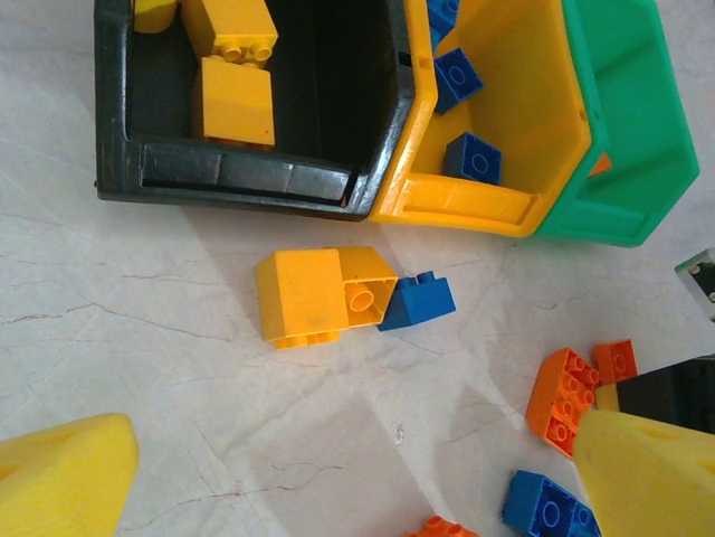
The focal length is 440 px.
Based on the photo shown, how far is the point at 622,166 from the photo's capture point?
0.338 metres

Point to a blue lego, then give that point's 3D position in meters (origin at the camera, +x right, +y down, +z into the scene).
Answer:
[419,301], at (0.035, 0.016, 0.224)

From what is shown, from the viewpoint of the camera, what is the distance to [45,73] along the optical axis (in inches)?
7.62

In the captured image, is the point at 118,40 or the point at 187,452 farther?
the point at 187,452

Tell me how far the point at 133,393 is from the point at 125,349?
0.061ft

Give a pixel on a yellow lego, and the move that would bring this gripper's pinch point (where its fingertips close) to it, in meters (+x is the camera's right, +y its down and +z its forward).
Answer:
[318, 293], offset (-0.015, -0.025, 0.105)

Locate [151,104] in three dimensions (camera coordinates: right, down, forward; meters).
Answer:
(-0.096, -0.080, 0.210)

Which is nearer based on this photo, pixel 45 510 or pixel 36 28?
pixel 45 510

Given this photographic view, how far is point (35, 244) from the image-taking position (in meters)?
0.178

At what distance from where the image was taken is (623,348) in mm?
319

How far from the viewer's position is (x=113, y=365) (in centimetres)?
18.2

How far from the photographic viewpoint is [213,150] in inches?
6.93

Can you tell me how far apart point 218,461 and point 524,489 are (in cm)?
17.5

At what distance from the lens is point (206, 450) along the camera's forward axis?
191 mm

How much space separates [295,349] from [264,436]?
0.043m

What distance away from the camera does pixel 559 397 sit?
274mm

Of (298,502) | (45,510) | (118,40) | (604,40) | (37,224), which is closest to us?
(45,510)

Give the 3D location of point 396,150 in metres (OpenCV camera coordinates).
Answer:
(0.021, -0.055, 0.202)

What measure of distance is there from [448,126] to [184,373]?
0.751 feet
